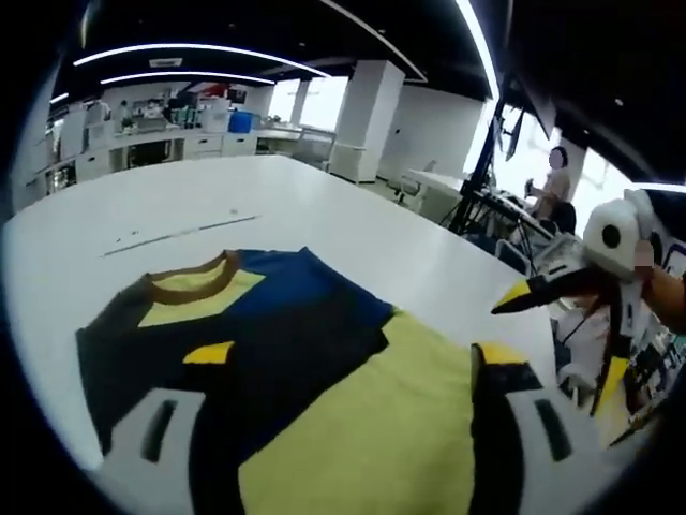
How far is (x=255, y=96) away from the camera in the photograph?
5.20 meters

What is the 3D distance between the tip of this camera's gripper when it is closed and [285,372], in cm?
7.8

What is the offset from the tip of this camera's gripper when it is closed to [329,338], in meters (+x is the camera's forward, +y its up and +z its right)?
(0.082, -0.027, -0.019)

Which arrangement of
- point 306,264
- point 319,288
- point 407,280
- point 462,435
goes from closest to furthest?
point 462,435, point 319,288, point 306,264, point 407,280

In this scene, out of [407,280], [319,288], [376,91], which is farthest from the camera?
[376,91]

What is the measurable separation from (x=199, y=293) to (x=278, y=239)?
0.535 ft

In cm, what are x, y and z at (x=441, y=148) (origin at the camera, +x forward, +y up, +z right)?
(395.3, 214.5, 176.5)

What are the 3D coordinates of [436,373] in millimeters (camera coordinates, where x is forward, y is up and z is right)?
(197, -119, 85)

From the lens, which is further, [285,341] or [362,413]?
[285,341]

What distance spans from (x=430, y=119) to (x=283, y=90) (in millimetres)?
4321

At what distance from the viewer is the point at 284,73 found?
4.68 meters

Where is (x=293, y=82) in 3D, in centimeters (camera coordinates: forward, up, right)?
(491.7, 492.4, -168.3)

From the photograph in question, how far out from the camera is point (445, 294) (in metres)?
0.33

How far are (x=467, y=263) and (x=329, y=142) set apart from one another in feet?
7.97

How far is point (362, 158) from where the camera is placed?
3838mm

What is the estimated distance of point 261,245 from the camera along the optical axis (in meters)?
0.32

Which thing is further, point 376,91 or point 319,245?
point 376,91

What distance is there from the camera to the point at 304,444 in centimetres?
11.8

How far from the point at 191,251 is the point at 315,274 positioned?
0.18m

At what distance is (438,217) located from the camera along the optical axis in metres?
2.38

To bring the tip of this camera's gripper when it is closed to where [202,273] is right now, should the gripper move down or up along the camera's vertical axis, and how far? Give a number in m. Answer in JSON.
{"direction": "up", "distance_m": 0.031}

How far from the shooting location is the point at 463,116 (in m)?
3.48

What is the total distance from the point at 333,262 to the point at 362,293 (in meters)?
0.08

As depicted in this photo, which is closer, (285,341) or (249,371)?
(249,371)

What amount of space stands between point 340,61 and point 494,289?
533.4cm

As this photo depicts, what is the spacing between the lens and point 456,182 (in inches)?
94.57

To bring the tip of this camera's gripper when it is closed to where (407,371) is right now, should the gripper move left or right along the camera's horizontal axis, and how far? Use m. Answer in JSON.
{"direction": "right", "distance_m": 0.056}
